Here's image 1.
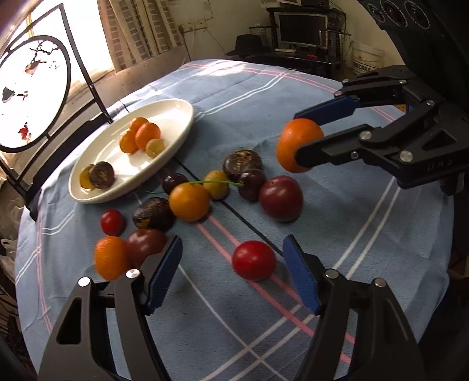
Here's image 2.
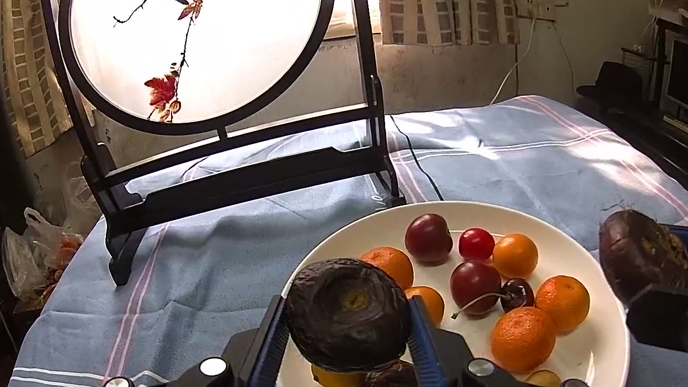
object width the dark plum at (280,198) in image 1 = 3.6 centimeters.
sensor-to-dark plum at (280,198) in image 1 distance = 13.6 centimeters.
